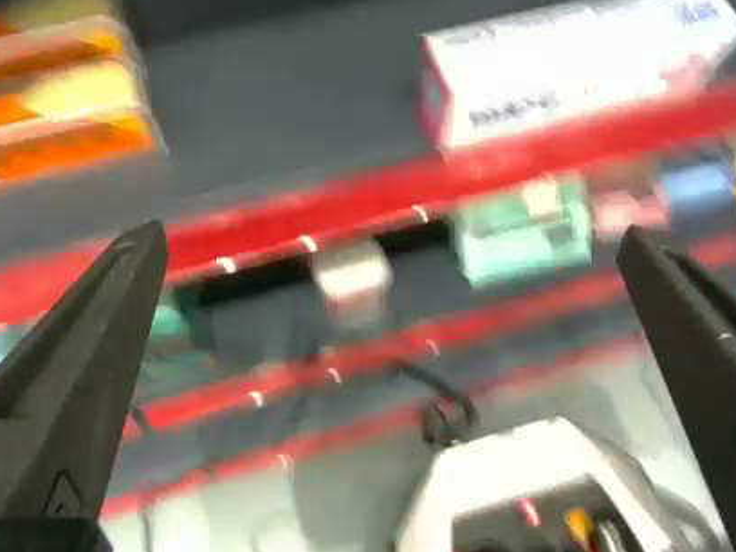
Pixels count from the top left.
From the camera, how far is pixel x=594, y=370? 1255 millimetres
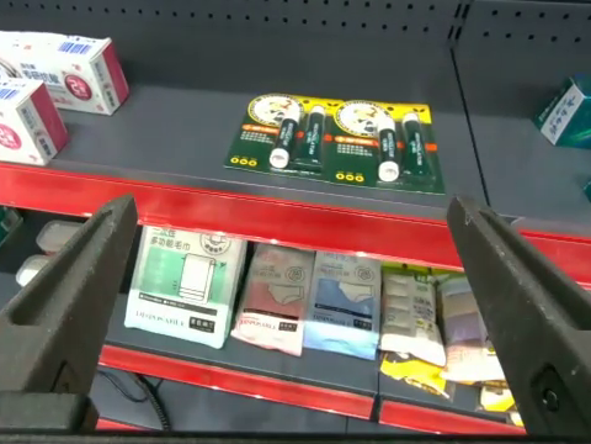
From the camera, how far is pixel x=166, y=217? 345 millimetres
